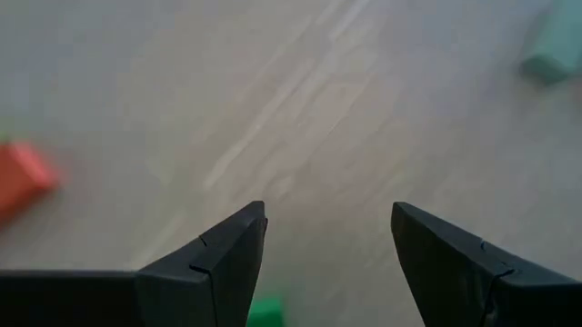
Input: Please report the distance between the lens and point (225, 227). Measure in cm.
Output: 8.3 centimeters.
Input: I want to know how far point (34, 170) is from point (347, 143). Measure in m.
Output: 0.182 meters.
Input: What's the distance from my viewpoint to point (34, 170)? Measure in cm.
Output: 16.3 centimeters.
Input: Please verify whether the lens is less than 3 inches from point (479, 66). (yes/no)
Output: No.
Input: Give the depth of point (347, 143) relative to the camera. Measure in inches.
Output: 7.5 inches.
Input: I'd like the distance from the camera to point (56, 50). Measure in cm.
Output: 18.5 centimeters.
